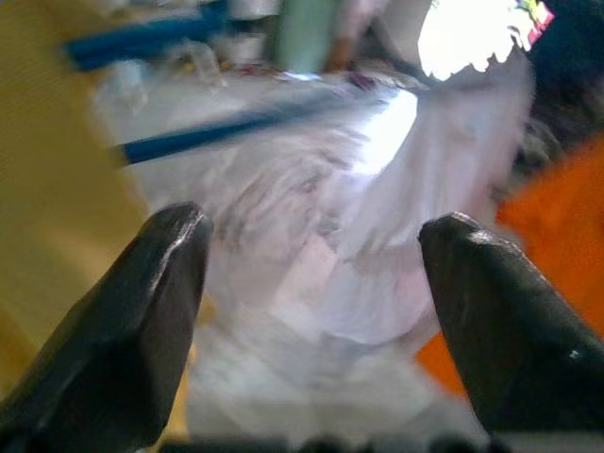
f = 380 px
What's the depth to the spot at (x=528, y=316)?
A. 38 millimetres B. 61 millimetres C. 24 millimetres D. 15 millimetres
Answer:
B
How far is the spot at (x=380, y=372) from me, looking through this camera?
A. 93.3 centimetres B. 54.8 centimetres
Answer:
A
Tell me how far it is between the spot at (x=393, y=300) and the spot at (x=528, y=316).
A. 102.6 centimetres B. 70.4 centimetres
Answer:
A
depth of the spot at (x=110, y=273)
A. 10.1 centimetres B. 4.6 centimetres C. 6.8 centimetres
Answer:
C
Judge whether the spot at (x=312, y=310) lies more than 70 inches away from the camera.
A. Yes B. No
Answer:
B
